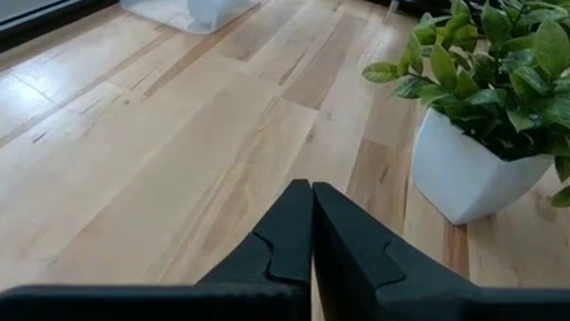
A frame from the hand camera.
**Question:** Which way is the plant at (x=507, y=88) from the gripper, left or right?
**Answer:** Right.

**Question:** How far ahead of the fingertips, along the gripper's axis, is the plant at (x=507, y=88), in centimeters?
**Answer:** 13.1 centimetres.

